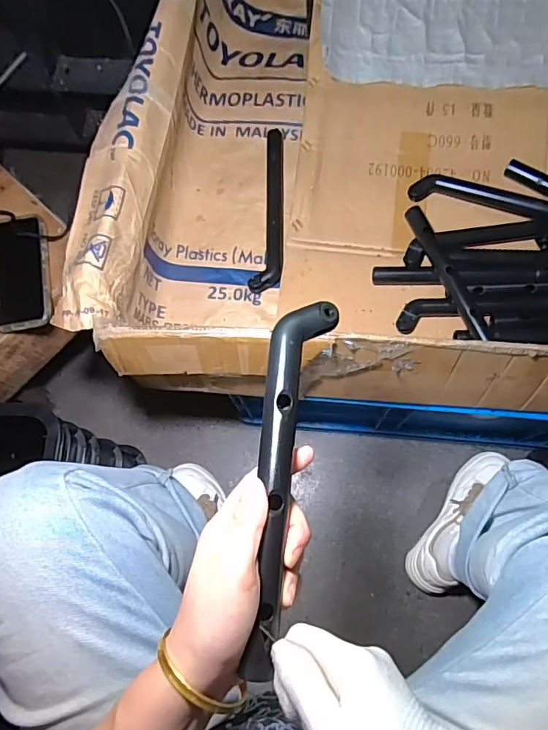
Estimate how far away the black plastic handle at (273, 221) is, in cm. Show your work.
Opposite edges: (280, 130), (259, 294)
Real size ≈ 23.5 cm
Apparent size = √((280 - 259)² + (294 - 130)²) = 165 px
Focal length ≈ 480 px
Distance from the camera = focal length × real size / apparent size = 480 × 23.5 / 165 = 68.4 cm
